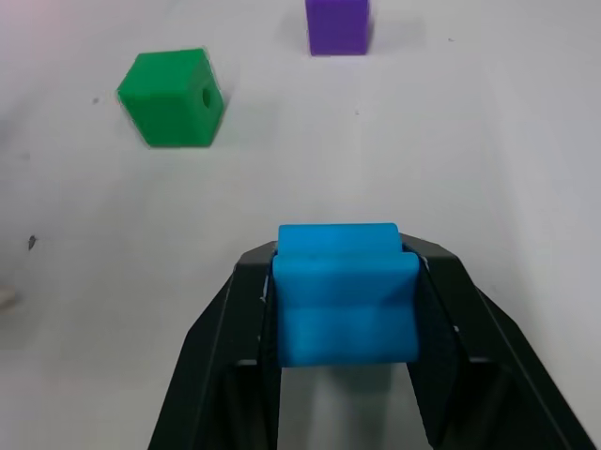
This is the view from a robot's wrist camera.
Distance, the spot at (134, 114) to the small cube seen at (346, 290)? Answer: 12.1 centimetres.
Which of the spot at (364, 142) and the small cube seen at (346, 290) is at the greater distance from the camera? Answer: The spot at (364, 142).
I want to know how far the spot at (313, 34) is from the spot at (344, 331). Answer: 15.7 centimetres.
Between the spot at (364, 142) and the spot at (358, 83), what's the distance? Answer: 4.2 centimetres.
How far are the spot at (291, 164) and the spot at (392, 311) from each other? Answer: 8.6 centimetres.
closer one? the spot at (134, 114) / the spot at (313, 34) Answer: The spot at (134, 114).
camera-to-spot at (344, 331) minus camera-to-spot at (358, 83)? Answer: -9.9 centimetres.
